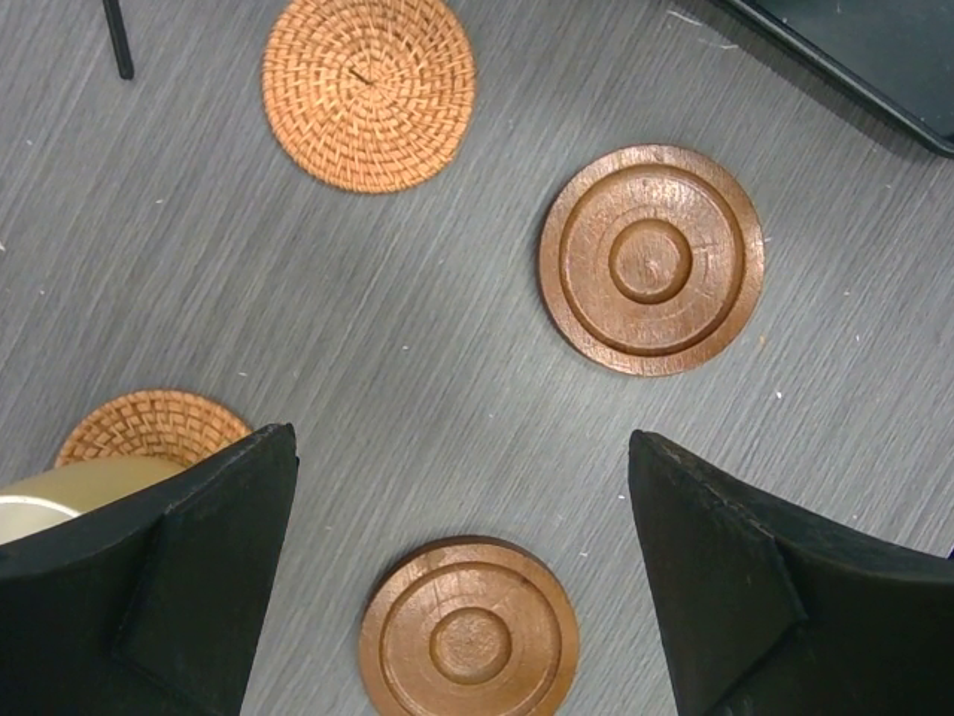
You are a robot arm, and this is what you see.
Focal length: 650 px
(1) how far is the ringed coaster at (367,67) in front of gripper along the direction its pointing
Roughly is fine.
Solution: The ringed coaster at (367,67) is 21 cm ahead.
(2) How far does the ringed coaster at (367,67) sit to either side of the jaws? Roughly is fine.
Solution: That's 4 cm left.
